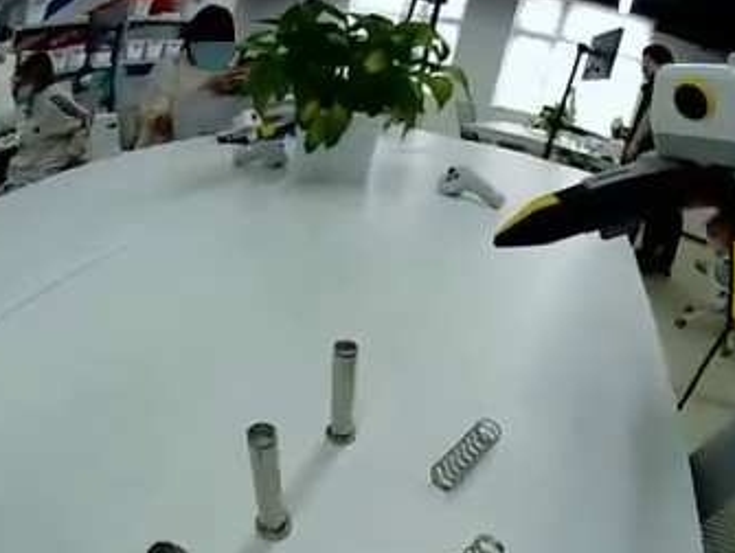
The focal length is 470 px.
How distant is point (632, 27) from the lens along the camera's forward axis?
429.7 cm

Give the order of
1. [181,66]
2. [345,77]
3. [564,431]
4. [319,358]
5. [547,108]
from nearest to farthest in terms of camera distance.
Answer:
[564,431]
[319,358]
[345,77]
[181,66]
[547,108]

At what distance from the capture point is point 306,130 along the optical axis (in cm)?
71.4

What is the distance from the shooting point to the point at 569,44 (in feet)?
15.540

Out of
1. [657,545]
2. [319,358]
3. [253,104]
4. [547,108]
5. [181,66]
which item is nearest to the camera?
[657,545]

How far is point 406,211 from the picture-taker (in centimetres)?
67.6

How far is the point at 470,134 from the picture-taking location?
11.195 feet

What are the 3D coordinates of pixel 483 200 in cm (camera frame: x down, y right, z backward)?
(-13.6, 19.5, -78.5)

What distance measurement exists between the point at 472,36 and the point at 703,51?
2.745 meters

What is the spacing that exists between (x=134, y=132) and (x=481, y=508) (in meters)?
2.067

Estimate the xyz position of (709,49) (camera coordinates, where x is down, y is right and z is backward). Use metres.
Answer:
(-2.966, 3.584, -3.860)

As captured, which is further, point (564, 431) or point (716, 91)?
point (564, 431)

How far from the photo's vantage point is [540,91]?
16.502 feet

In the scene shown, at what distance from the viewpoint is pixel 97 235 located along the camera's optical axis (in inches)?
20.40

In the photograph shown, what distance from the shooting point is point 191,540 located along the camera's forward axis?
0.174 m

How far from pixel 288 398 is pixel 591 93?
5553mm

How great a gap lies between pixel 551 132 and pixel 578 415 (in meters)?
2.888

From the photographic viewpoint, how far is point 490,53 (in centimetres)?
515.0

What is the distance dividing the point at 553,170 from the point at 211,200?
48.16 inches

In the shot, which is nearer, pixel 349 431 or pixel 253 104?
pixel 349 431

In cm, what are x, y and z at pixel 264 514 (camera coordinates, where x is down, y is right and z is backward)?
(9.6, -4.8, -17.6)

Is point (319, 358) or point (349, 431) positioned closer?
point (349, 431)

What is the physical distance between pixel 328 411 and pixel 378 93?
0.592m
